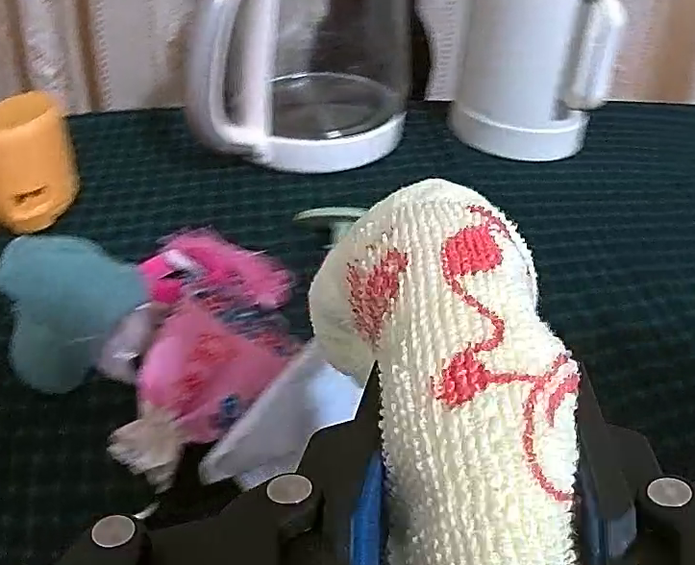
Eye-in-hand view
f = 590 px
1. Guess how far the spot at (216, 487) is from the lens. Use a full sentence.
The z-distance from the camera to the spot at (216, 487) is 10.1 inches.
2. Guess how far the spot at (290, 13) is from the lens. Use a full sentence.
The z-distance from the camera to the spot at (290, 13) is 15.5 inches.
3. Guess how far the spot at (661, 204) is from the lens. Use a full sentence.
The z-distance from the camera to the spot at (661, 204) is 17.5 inches.
4. Guess how far the spot at (79, 192) is from the lens. Use a full sentence.
The z-distance from the camera to the spot at (79, 192) is 17.3 inches.
5. Guess how far the spot at (6, 130) is from the lens. Use a full sentence.
The z-distance from the camera to the spot at (6, 130) is 13.8 inches.
6. Guess how far the spot at (15, 348) is from the lens. Use a full sentence.
The z-distance from the camera to the spot at (15, 348) is 11.1 inches.
7. Please give distance of the spot at (116, 290) from the spot at (661, 204). Use a full sentence.
The actual distance between the spot at (116, 290) and the spot at (661, 204) is close to 16.5 inches.
